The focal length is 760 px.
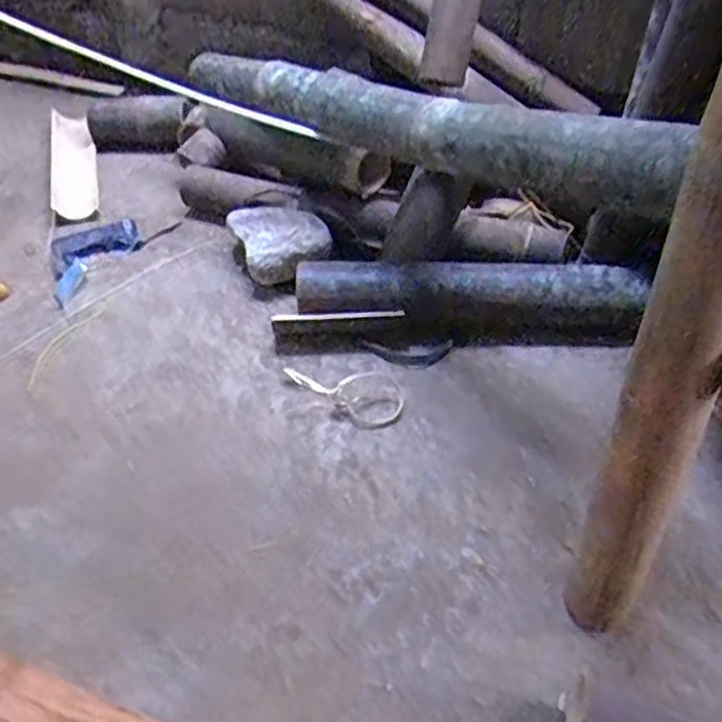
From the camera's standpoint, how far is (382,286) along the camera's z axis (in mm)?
871

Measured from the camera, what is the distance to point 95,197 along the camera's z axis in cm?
109.6

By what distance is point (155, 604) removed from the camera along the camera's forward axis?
0.687 m

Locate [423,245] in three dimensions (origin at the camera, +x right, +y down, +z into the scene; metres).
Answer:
(0.082, -0.152, 0.997)

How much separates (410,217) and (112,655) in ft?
2.034

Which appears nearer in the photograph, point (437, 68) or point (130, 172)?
point (437, 68)

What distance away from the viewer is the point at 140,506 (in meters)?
0.770

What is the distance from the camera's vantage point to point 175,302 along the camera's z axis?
3.163 feet

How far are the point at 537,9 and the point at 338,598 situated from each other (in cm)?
97.9

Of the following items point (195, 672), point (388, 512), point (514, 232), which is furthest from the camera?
point (514, 232)

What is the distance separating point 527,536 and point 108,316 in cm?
57.4

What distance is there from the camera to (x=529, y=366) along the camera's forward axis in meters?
0.875

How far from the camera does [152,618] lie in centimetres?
67.7

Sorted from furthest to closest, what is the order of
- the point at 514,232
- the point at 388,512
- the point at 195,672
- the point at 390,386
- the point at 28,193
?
the point at 28,193 → the point at 514,232 → the point at 390,386 → the point at 388,512 → the point at 195,672

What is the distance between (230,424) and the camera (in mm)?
831

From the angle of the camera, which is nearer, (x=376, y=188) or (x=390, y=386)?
(x=390, y=386)

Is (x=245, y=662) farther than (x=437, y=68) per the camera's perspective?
No

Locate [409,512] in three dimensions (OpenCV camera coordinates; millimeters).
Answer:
(48, 148, 743)

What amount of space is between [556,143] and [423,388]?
1.098 ft

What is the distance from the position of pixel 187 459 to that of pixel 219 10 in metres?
0.715

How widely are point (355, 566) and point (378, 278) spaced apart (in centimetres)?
33.2

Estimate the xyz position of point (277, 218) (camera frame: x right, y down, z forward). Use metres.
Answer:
(-0.108, -0.184, 0.981)

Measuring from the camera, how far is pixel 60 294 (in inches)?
38.46
